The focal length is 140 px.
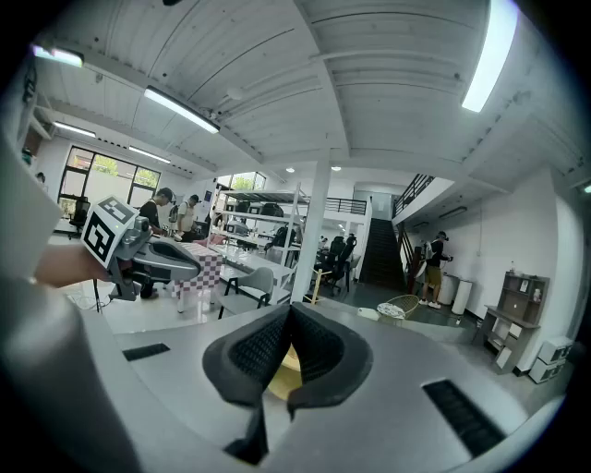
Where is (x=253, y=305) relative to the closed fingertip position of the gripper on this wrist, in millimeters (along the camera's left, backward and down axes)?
(403, -1274, 731)

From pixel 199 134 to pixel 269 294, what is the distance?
3250 millimetres

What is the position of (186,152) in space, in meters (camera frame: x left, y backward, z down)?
(2.879, -2.988, -2.166)

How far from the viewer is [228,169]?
3.726 m

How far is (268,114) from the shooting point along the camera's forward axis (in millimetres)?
1691

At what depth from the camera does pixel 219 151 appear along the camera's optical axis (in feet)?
9.861

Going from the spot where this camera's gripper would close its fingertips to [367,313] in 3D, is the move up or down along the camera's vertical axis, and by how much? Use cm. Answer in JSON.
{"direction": "down", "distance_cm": 105.6}

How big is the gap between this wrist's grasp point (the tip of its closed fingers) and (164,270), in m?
0.199

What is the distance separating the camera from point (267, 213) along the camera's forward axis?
2.376 meters

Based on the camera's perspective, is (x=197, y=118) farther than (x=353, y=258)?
No

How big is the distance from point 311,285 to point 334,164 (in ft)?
7.625

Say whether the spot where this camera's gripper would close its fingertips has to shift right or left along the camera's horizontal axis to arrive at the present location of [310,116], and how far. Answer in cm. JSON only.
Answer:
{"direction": "right", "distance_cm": 27.6}

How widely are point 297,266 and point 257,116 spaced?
2.506 metres

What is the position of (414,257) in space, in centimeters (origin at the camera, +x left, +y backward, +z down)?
(-323.0, -298.6, 66.1)

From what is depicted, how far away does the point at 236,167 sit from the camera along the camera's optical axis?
3566mm

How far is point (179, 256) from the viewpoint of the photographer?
0.678 ft

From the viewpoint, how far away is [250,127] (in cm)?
201.7

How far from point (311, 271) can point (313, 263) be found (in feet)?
0.436

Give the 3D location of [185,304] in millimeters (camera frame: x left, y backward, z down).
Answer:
(1503, -1571, 1019)

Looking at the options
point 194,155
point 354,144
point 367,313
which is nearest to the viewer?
point 367,313

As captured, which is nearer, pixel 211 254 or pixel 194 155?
pixel 211 254

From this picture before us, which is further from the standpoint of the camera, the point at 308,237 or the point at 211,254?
the point at 308,237

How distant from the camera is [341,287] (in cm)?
283.7

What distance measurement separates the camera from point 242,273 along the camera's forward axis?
3150 mm

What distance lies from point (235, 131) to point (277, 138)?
0.785 metres

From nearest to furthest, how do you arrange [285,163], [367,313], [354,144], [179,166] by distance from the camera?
[367,313], [354,144], [285,163], [179,166]

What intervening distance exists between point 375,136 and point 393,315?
2556 millimetres
